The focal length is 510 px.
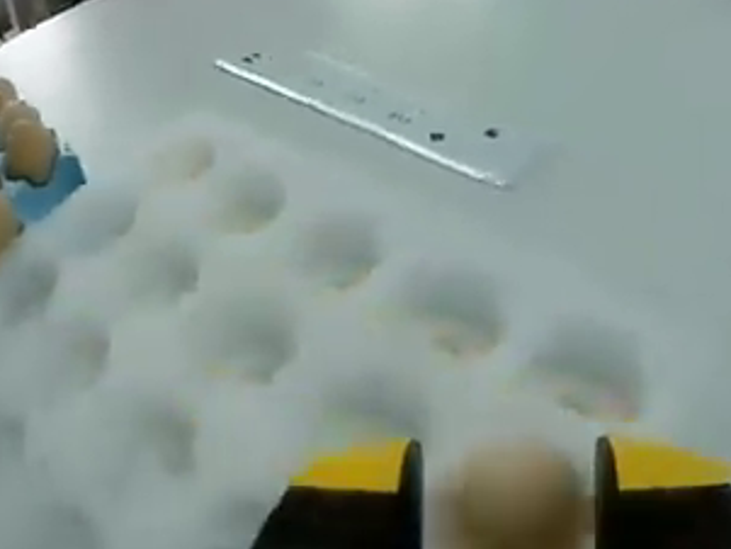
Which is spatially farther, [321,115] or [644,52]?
[644,52]

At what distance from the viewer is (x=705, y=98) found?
31.1 cm

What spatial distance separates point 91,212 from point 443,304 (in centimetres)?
17.4

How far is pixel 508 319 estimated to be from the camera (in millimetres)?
167

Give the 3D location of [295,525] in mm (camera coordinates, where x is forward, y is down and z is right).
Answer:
(79, 42, -14)

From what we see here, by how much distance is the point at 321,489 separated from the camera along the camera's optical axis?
3.59 inches

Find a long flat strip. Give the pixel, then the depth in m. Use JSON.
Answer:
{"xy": [370, 115], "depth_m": 0.316}

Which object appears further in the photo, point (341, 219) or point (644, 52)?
point (644, 52)

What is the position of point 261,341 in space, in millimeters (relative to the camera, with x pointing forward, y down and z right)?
(168, 23, -36)

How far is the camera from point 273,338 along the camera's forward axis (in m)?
0.169

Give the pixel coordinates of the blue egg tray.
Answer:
(61, 180)

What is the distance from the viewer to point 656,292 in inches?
7.88

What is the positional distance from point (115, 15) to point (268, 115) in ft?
1.319

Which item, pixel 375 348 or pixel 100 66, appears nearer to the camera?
pixel 375 348

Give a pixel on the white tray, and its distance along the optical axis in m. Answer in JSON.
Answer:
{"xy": [248, 331], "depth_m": 0.172}

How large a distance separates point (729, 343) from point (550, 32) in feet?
1.117

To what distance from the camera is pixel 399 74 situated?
0.354 m

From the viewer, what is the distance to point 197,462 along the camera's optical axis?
0.140 m

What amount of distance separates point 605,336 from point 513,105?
20.7cm

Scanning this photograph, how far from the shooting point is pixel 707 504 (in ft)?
0.223
